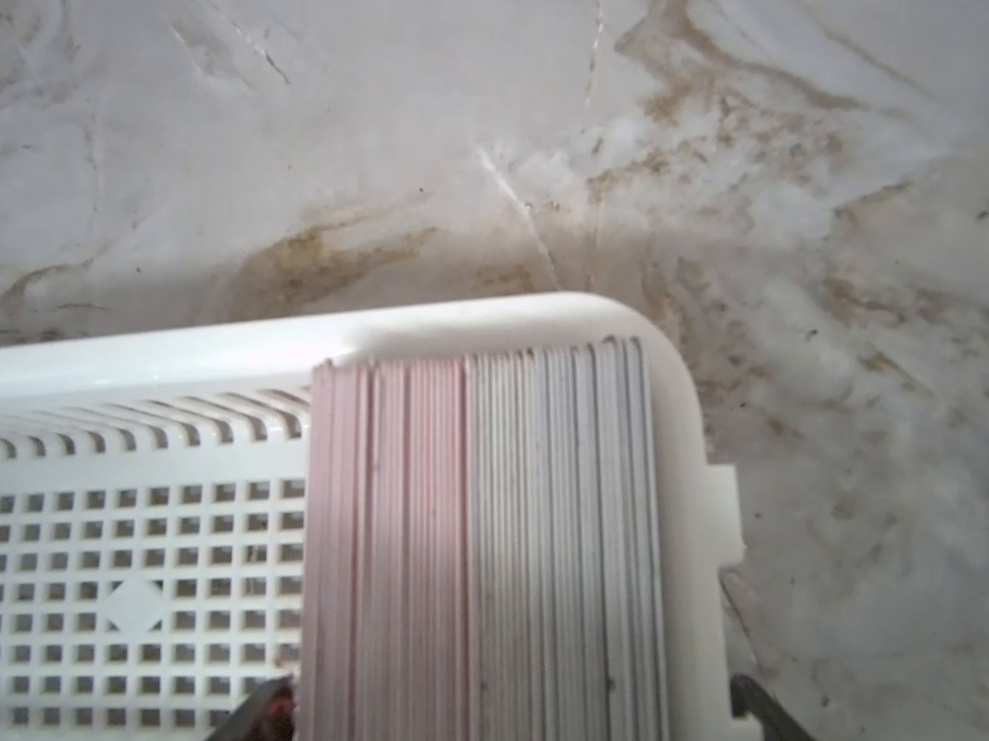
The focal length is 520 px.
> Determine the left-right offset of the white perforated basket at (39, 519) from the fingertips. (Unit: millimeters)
130 mm left
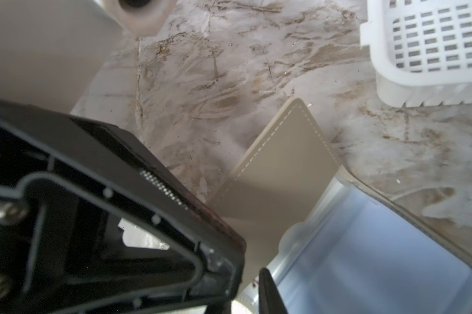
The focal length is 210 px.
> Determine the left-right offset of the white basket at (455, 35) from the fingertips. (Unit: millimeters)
137 mm right
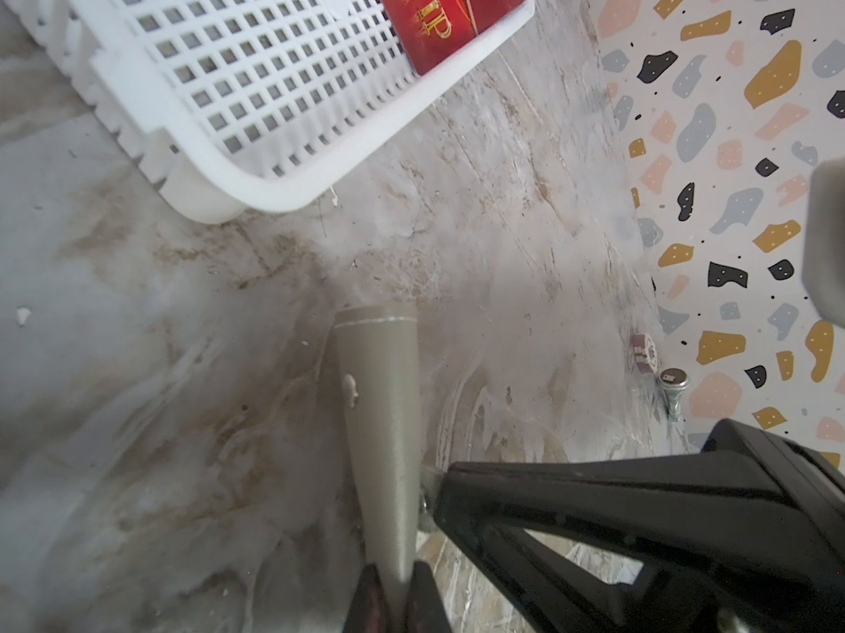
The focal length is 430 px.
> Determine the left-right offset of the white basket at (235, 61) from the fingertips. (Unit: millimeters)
54 mm left
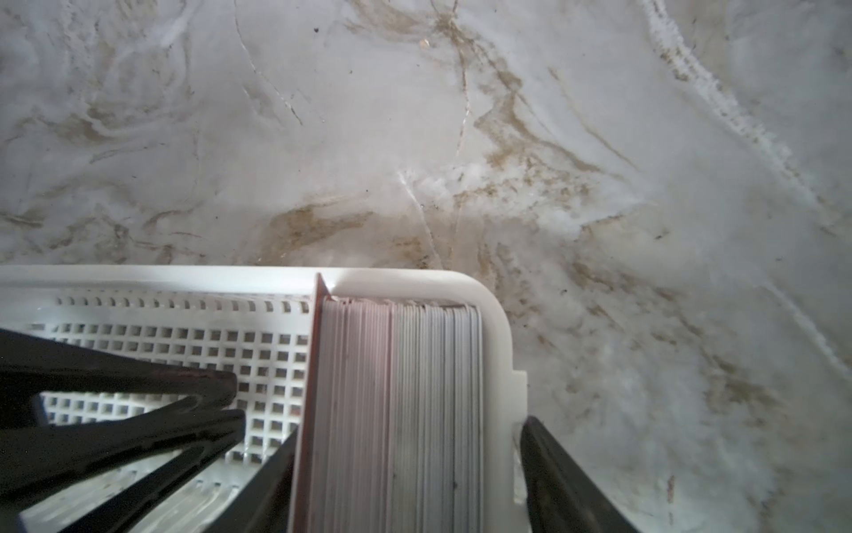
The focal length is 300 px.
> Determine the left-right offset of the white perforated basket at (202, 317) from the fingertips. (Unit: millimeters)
107 mm left
